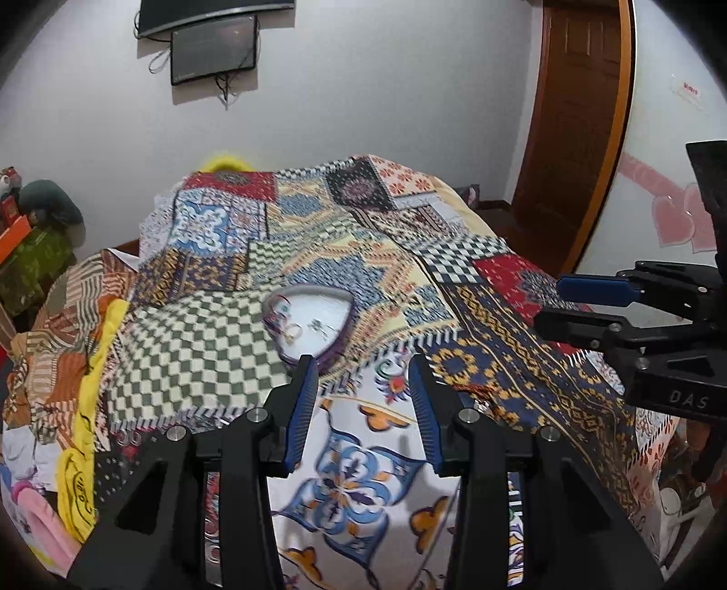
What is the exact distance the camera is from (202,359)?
25.8cm

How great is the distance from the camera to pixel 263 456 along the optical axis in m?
0.063

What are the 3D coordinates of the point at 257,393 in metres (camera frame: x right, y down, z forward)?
(-0.105, 0.099, 0.248)

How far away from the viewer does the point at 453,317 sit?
282 millimetres

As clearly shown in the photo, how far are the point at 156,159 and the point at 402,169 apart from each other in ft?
3.828

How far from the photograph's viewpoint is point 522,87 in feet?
4.542

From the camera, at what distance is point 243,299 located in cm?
33.5

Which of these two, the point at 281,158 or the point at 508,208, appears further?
the point at 508,208

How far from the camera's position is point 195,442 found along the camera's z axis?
0.063 meters

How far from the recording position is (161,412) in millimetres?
216

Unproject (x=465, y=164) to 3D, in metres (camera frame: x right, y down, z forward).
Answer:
(0.709, -0.895, 1.711)

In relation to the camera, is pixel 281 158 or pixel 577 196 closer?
pixel 281 158

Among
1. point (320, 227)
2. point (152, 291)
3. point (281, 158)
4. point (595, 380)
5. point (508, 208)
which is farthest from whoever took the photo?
point (508, 208)

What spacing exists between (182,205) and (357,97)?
1.144m

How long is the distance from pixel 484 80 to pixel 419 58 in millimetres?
515

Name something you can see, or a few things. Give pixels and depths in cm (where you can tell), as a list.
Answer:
- heart-shaped jewelry box (314, 322): 28.1 cm
- gold ring (293, 332)
- patchwork bed (218, 335): 28.7 cm
- patchwork bedspread (354, 245): 41.1 cm

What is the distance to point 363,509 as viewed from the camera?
0.139 meters

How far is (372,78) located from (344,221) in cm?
118.2
